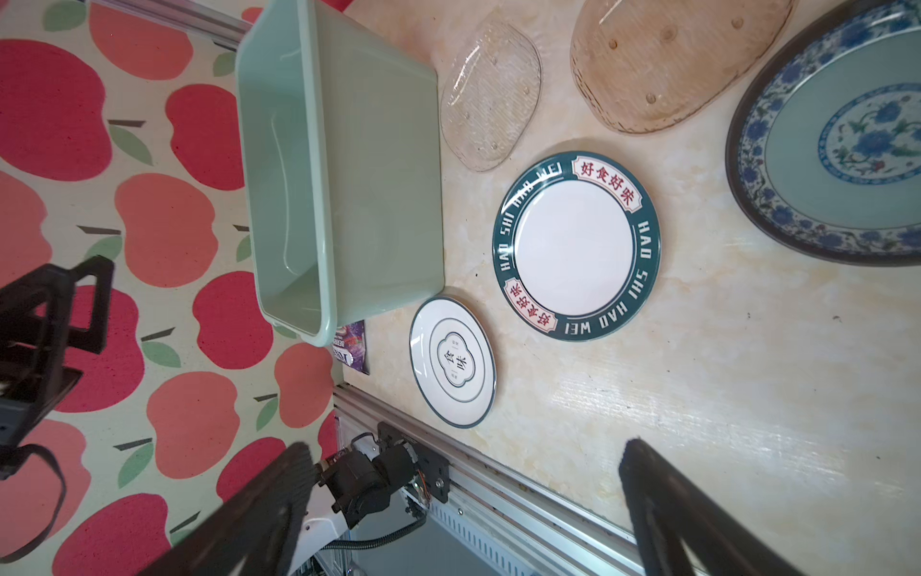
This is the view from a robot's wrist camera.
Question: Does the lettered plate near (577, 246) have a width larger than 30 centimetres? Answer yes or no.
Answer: No.

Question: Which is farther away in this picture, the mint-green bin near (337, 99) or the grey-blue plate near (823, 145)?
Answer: That's the mint-green bin.

